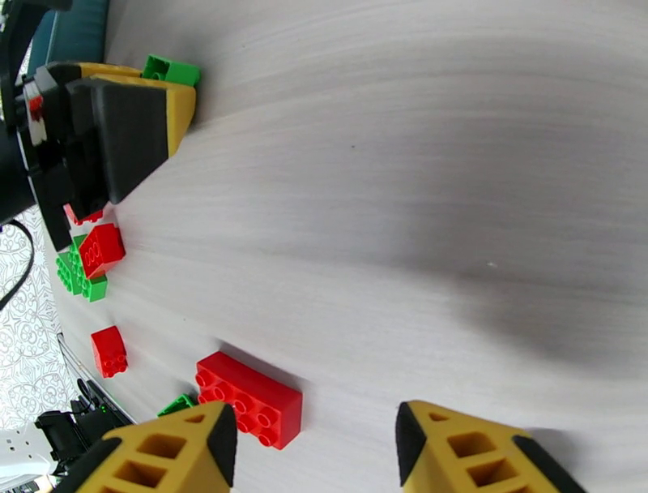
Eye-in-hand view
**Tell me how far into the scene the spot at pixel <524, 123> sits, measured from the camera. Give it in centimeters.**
Around 9.1 cm.

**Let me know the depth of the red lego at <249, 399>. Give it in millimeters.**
Around 160 mm.

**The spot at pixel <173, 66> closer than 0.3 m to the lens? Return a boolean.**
True

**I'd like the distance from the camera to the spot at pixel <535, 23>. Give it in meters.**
Around 0.077 m.

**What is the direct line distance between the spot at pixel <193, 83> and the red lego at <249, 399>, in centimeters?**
Around 16.9 cm.

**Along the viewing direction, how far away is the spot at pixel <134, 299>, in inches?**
Around 9.8 in.

